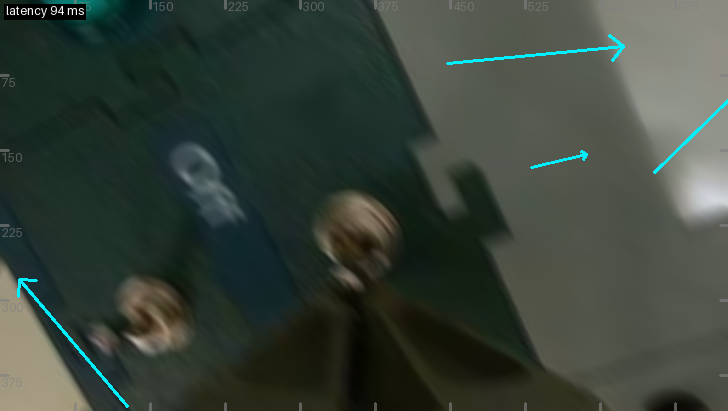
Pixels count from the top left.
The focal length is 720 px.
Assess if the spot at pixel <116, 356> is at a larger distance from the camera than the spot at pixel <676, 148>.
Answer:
Yes
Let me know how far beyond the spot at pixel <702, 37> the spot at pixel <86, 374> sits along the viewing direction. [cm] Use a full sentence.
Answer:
The camera's distance to the spot at pixel <86, 374> is greater than its distance to the spot at pixel <702, 37> by 4.4 cm.
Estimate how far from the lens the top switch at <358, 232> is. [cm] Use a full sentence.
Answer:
Measured from the camera, the top switch at <358, 232> is 15.5 cm away.
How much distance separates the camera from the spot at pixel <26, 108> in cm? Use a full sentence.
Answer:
Seen from the camera, the spot at pixel <26, 108> lies at a depth of 15.7 cm.
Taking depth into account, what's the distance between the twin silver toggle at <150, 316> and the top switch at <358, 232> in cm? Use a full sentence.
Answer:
A string stretched from the twin silver toggle at <150, 316> to the top switch at <358, 232> would measure 5.4 cm.
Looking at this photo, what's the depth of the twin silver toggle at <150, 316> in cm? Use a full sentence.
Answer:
The camera is separated from the twin silver toggle at <150, 316> by 16.5 cm.
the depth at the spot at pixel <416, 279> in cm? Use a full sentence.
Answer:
The depth of the spot at pixel <416, 279> is 15.7 cm.
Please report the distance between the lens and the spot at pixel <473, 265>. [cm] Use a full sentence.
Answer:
The estimated depth of the spot at pixel <473, 265> from the camera is 15.4 cm.
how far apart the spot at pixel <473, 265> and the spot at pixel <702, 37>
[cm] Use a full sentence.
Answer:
The vector from the spot at pixel <473, 265> to the spot at pixel <702, 37> has a length of 6.2 cm.
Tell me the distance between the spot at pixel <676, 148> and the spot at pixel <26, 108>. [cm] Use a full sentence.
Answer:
As the crow flies, the spot at pixel <676, 148> to the spot at pixel <26, 108> is 13.9 cm.
